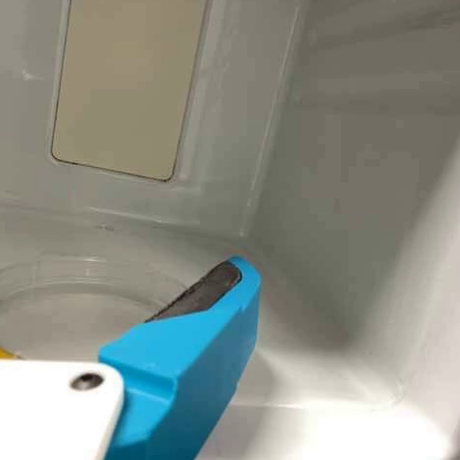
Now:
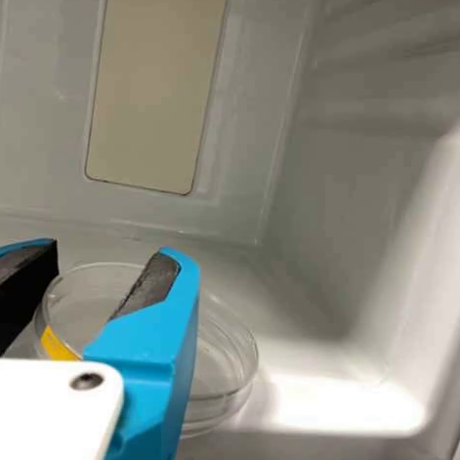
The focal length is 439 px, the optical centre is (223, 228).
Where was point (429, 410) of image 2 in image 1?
[454, 443]
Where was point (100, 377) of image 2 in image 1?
on the gripper
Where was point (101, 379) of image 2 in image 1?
on the gripper
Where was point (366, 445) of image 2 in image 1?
out of view
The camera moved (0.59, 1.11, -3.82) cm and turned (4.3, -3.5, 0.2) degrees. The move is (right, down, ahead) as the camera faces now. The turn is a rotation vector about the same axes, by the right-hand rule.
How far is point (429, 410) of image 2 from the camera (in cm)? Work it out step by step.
Match in image 1: (454, 443)
Lens distortion: small
Corrected for the turn = (454, 443) rotated by (-4.3, 3.5, -0.2) degrees = (501, 493)
Shift in y = 493 - 410 = 83 px
Pixels from centre = 493 - 228 = 265 px
Depth = (focal length * move down - pixels from centre * move ahead) / shift = (439 * 1.11 - 265 * (-3.82)) / 83 = (487.29 - (-1012.3)) / 83 = 1499.59 / 83 = 18.1 cm
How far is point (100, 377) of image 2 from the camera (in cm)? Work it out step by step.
Match in image 1: it moves with the camera, so can't triangulate
Estimated depth ~ 6.8 cm
